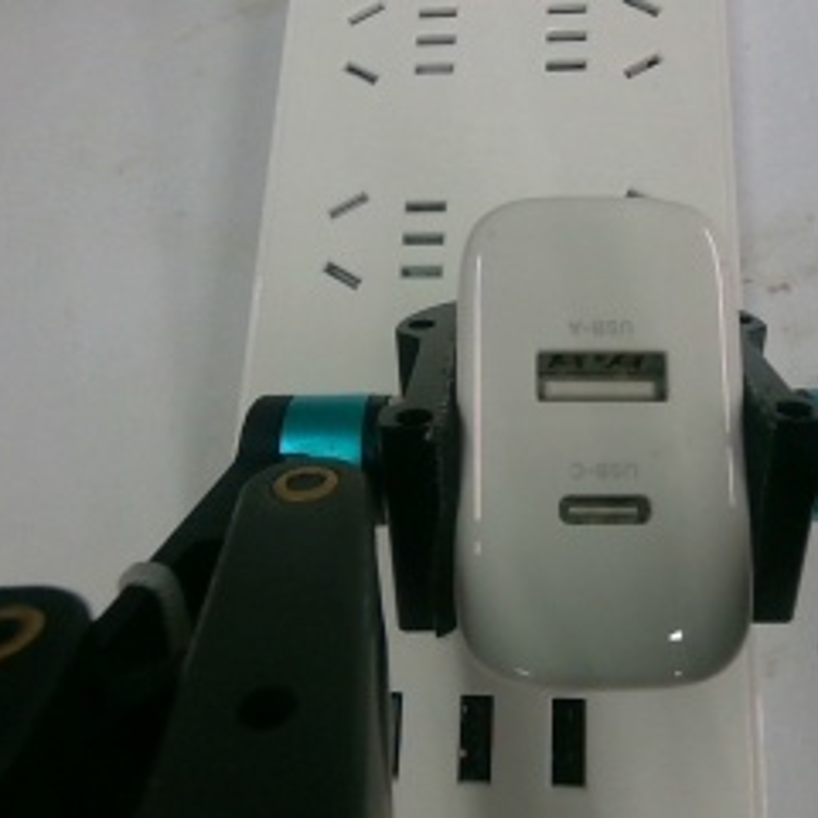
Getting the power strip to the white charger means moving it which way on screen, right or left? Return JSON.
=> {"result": "right"}
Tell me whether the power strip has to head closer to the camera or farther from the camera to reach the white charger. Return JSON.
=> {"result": "closer"}
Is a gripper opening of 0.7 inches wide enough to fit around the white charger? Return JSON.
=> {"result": false}
